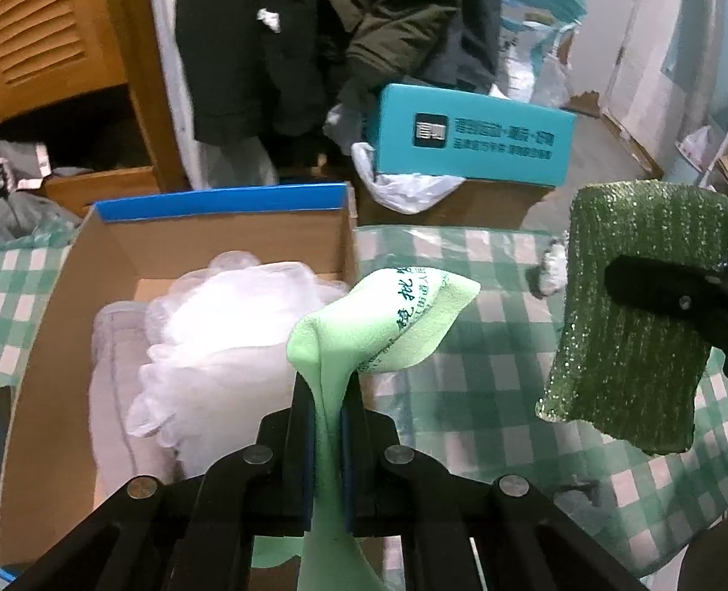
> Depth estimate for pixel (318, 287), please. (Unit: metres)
0.195
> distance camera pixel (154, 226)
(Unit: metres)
0.282
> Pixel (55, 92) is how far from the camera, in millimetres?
454
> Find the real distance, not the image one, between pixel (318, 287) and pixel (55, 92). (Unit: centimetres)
73.1
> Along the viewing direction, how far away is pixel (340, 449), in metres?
0.092
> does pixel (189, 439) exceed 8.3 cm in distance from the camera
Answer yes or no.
yes
